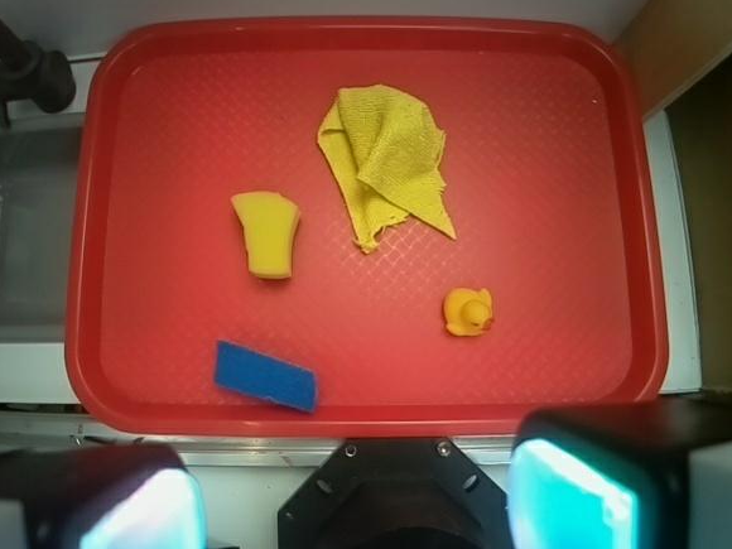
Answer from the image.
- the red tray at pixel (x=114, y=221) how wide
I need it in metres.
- 0.407 m
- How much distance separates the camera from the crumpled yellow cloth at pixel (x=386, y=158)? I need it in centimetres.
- 26.9 cm
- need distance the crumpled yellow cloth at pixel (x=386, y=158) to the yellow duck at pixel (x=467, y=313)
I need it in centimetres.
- 11.3 cm
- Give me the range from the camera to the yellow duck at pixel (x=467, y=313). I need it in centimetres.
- 26.6 cm
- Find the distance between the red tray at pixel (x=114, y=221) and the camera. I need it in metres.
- 0.293 m
